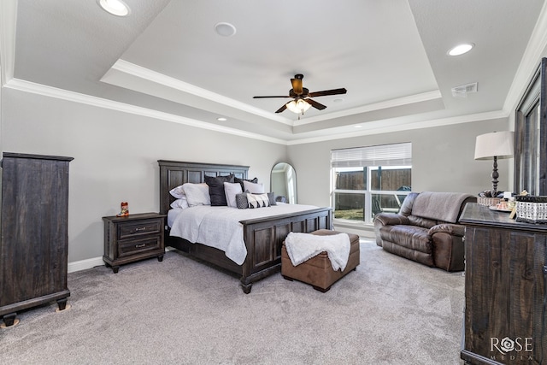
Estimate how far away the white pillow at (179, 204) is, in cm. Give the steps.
Opposite edges: (170, 206), (187, 204)
Physical size ~ 29.2 cm
Apparent size = sqrt((187 - 170)**2 + (206 - 204)**2) = 17 px
Focal length ~ 240 px
Distance = focal length * physical size / apparent size = 240 * 29.2 / 17 = 412.2 cm
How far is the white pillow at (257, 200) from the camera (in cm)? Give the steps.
Opposite edges: (247, 200), (268, 200)
Physical size ~ 34.1 cm
Apparent size = 268 - 247 = 21 px
Distance = focal length * physical size / apparent size = 240 * 34.1 / 21 = 389.7 cm
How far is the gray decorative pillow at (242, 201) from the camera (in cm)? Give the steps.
Opposite edges: (242, 192), (242, 209)
Physical size ~ 25.3 cm
Apparent size = 209 - 192 = 17 px
Distance = focal length * physical size / apparent size = 240 * 25.3 / 17 = 357.2 cm
